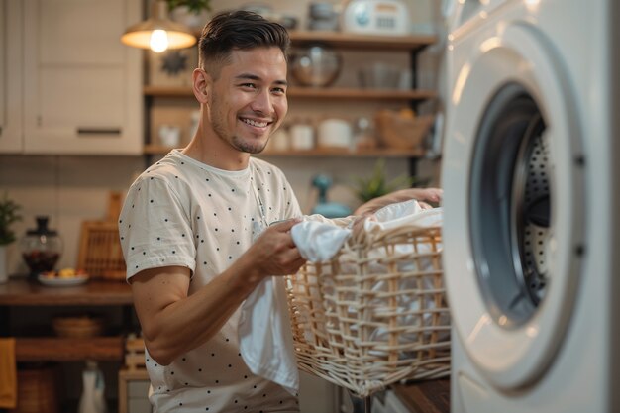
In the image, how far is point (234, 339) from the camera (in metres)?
1.42

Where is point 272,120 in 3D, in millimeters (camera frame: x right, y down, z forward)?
(-77, -179, 1486)

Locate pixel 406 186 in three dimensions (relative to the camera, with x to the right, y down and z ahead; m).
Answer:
(0.47, -0.10, 3.50)

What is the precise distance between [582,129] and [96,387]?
2.67 m

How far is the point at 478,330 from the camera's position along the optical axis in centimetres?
84

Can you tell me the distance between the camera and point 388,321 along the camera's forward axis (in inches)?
38.6

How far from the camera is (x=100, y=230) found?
3.34m

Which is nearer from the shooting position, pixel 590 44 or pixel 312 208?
pixel 590 44

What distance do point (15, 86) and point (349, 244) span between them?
8.69ft

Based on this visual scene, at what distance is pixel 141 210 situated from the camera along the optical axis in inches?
52.8

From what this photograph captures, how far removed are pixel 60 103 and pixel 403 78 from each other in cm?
158

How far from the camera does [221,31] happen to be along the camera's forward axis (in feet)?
4.74

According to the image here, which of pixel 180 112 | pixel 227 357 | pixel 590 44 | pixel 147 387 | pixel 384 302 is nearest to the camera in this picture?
pixel 590 44

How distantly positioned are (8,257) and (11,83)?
83 centimetres

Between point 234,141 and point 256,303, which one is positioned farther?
point 234,141

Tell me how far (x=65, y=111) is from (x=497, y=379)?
2.79 metres

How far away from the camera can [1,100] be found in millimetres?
3150

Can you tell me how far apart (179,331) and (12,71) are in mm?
2360

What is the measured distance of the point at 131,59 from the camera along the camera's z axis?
10.4 feet

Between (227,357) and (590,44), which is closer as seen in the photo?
(590,44)

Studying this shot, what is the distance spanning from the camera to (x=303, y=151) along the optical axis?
10.7 feet

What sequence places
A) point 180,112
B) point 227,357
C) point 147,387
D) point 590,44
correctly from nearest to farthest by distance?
point 590,44
point 227,357
point 147,387
point 180,112

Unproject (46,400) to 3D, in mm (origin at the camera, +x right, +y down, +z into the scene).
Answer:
(-1096, 806, 2967)
